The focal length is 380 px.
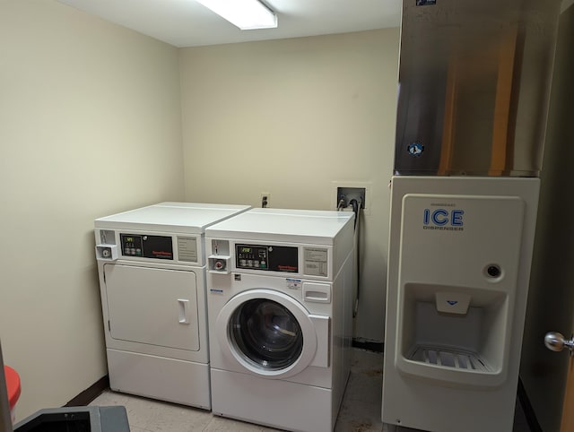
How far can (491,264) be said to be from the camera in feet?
5.06

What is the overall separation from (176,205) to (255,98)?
3.15 ft

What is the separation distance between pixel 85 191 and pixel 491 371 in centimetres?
221

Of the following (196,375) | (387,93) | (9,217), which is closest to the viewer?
(9,217)

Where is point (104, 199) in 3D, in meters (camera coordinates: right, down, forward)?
(-1.09, -0.10, 2.26)

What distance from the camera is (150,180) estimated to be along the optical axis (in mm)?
2662

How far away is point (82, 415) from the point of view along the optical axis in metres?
0.89

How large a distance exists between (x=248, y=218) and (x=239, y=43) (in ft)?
4.45

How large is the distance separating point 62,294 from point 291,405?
1.34m

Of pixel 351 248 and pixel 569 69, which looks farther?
pixel 351 248

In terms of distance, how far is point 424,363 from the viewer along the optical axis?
5.54ft

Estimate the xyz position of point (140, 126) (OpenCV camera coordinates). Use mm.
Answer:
(-981, -597, 2547)

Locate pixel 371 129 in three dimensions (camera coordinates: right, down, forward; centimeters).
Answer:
(57, -58, 254)

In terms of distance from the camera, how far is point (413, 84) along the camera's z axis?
5.17 feet

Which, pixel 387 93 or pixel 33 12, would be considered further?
pixel 387 93

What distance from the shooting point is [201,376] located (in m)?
2.10

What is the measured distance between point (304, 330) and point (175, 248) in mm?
798

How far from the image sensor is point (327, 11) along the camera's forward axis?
6.88 feet

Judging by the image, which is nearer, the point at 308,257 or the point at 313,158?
the point at 308,257

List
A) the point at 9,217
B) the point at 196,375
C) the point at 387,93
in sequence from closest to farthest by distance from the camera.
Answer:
1. the point at 9,217
2. the point at 196,375
3. the point at 387,93

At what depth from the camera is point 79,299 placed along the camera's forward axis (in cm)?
214

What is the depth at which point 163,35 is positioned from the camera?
2.56 metres

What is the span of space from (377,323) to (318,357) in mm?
1050
